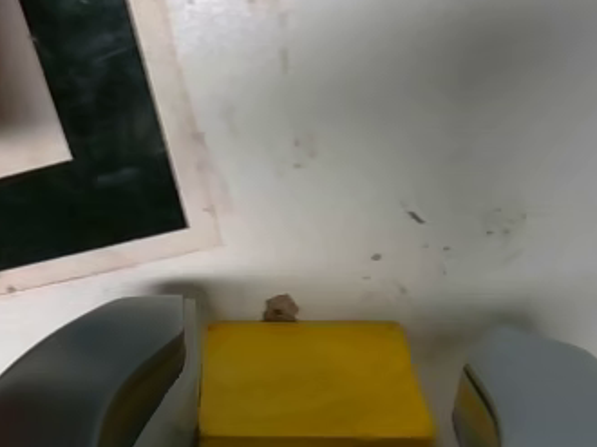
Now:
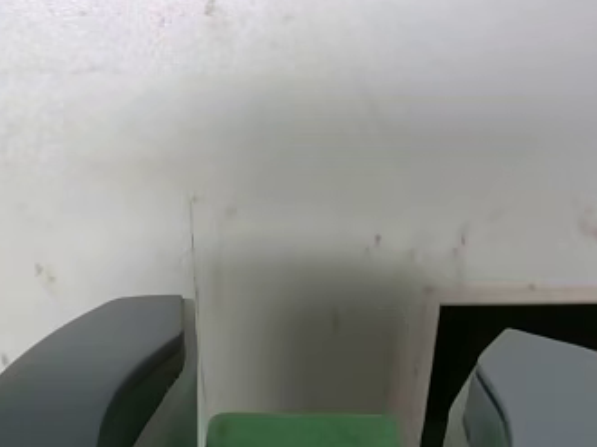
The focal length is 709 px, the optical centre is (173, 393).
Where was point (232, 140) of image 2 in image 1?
out of view
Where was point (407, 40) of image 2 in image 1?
out of view
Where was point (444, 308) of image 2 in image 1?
out of view
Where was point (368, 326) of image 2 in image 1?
out of view
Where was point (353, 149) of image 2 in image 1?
out of view
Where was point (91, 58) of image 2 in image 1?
out of view
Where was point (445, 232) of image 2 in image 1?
out of view
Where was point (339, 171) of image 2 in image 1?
out of view
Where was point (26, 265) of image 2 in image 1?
out of view
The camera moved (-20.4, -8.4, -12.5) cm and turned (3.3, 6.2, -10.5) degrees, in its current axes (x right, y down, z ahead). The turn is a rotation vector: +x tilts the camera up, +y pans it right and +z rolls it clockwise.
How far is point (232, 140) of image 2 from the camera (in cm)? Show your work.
Same point in image 1: out of view, so can't triangulate
Depth by eye ≈ 20.4 cm
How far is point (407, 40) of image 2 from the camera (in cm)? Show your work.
Same point in image 1: out of view, so can't triangulate
Depth by eye ≈ 18.6 cm
